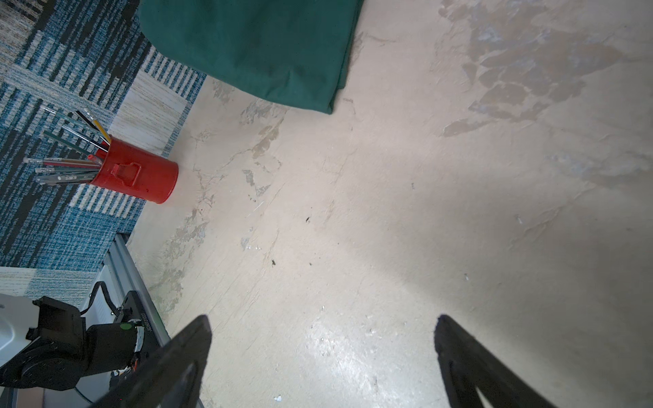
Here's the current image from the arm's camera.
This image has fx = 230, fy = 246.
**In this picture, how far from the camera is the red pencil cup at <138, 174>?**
16.7 inches.

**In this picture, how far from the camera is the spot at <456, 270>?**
6.9 inches.

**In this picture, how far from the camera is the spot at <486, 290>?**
6.5 inches.

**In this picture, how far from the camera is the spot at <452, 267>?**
7.0 inches.

